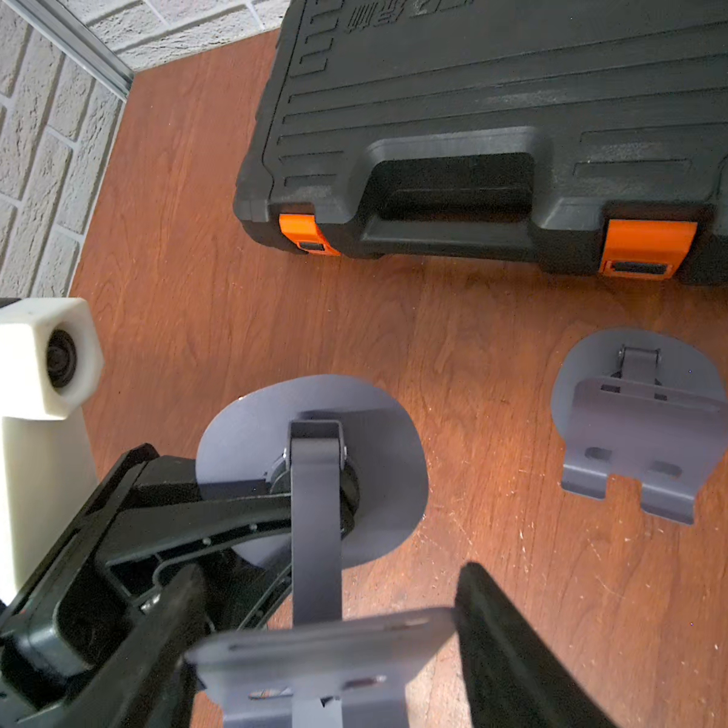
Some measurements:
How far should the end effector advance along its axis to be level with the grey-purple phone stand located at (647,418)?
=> 9 cm
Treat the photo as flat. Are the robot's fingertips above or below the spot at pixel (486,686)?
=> above
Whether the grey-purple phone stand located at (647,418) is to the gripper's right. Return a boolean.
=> true
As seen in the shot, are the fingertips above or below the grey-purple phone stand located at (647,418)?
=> below
